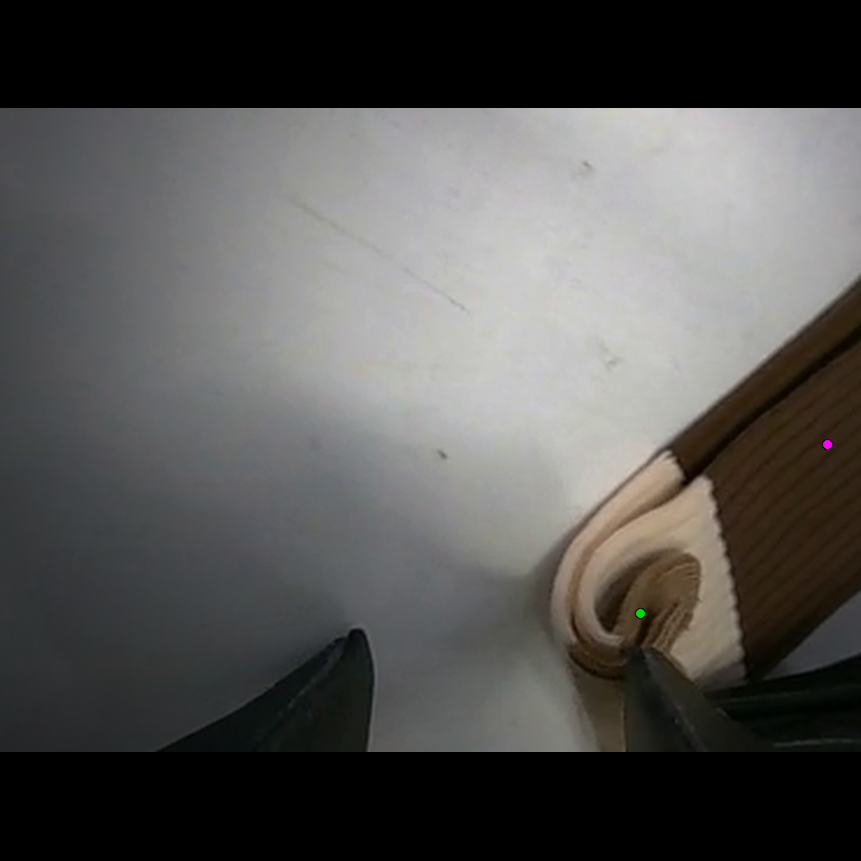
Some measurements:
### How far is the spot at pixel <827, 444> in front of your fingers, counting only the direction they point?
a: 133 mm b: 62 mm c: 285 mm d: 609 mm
b

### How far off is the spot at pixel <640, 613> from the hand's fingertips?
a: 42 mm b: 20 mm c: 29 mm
a

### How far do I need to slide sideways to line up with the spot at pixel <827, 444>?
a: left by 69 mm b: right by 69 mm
b

